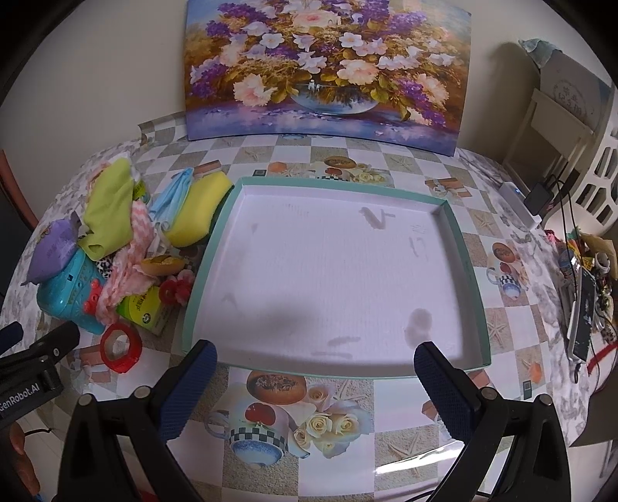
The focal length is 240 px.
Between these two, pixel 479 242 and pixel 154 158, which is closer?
pixel 479 242

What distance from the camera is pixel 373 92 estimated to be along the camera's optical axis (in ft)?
1.151

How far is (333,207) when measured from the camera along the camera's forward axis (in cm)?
30.2

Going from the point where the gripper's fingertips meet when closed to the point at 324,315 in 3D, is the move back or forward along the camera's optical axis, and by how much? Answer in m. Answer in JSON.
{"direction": "forward", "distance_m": 0.097}

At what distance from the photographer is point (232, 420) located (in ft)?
0.559

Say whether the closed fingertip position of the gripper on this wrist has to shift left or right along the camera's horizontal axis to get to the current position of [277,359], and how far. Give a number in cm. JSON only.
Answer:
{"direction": "left", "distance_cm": 3.3}

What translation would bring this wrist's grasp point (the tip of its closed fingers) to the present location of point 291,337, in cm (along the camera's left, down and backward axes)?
(2.2, 2.4, -8.4)

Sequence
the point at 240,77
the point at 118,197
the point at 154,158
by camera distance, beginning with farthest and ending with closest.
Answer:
the point at 154,158
the point at 240,77
the point at 118,197

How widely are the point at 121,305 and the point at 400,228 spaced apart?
1.144 feet

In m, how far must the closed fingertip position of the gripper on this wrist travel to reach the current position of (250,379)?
0.104

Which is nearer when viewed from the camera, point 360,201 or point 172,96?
point 360,201

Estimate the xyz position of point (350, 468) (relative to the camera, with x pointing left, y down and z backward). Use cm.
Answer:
(-3.2, 17.0, -15.1)

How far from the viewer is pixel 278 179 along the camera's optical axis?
11.49 inches

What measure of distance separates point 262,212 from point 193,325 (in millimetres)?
167

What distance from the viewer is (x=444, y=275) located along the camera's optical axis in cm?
25.6

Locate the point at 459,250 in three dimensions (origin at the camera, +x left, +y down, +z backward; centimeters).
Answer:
(-18.5, -2.7, -25.8)

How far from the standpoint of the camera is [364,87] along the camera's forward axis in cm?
34.5

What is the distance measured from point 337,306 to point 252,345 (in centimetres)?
9.0

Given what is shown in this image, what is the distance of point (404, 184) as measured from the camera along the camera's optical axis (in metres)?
0.344

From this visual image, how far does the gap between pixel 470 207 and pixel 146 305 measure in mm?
487

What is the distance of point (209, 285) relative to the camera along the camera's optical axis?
229 mm

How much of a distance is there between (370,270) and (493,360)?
0.188 metres

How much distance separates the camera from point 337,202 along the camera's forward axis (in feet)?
1.010

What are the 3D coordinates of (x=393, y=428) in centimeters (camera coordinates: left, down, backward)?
(-7.2, 14.2, -17.1)

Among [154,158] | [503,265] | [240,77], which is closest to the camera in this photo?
[503,265]

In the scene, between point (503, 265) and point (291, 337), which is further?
point (503, 265)

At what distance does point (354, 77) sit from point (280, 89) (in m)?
0.143
